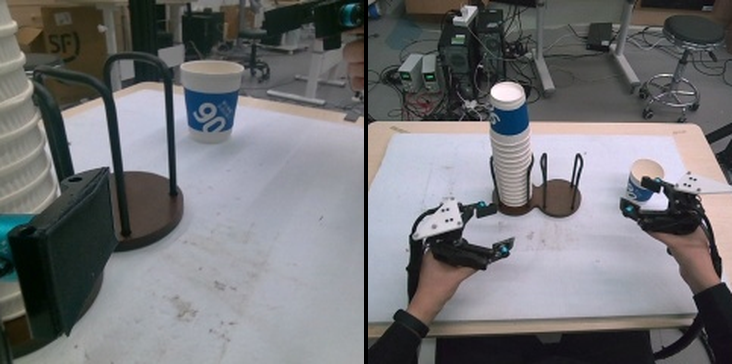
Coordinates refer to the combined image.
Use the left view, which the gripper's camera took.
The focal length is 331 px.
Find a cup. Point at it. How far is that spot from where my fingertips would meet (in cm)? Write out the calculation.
Where the fingertips would meet: pixel (240, 203), depth: about 11.4 cm
Cup: pixel (211, 99), depth: about 39.5 cm
Forward = object depth - fingertip depth = 39.5 - 11.4 = 28.1 cm
Right of the fingertips: about -1.1 cm
Down from the fingertips: about -10.7 cm
Total distance = sqrt(forward^2 + right^2 + down^2) = sqrt(28.1^2 + (-1.1)^2 + (-10.7)^2) = 30.1 cm
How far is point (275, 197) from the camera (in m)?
0.33
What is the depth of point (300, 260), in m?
0.25
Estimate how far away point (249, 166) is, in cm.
38.2
